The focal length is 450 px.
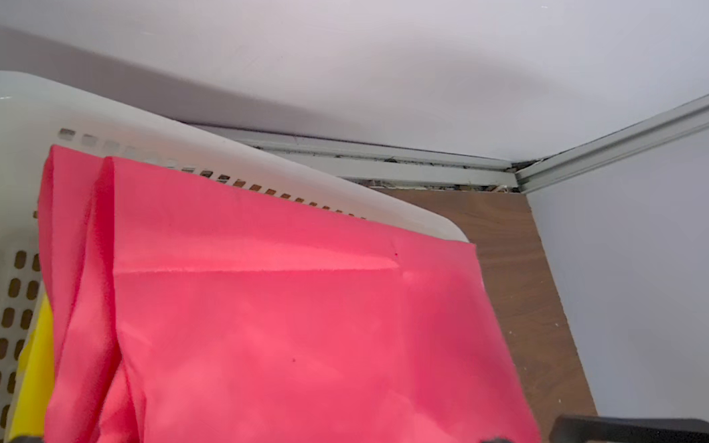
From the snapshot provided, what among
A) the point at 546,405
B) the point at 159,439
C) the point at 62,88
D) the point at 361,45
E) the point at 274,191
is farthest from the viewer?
the point at 546,405

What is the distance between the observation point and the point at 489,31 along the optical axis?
12.83 inches

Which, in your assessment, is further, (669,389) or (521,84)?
(669,389)

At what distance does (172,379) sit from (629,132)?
0.69 meters

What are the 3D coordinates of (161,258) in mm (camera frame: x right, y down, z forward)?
(-76, 14, 166)

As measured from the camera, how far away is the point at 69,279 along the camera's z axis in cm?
14.7

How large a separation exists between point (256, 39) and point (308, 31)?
32mm

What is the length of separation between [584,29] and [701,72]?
250 mm

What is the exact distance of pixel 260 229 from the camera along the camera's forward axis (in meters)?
0.20

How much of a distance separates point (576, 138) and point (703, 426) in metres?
0.46

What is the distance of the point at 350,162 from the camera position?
1.519ft

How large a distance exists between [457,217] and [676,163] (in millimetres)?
321

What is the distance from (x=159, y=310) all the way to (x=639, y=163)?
70.4 centimetres

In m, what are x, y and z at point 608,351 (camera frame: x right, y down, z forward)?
(0.339, 0.165, 0.728)

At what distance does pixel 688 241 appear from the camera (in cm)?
66.7

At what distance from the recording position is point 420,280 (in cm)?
28.4

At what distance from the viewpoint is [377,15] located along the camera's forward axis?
0.894 ft

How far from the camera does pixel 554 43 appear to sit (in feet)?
1.22

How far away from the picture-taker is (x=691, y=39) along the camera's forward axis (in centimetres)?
44.4

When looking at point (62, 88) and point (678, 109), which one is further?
point (678, 109)

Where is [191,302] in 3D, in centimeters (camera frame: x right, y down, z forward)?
(-6.6, 3.1, 17.2)

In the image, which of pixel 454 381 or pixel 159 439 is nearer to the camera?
pixel 159 439

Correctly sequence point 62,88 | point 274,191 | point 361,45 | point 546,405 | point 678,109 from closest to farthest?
1. point 62,88
2. point 274,191
3. point 361,45
4. point 546,405
5. point 678,109
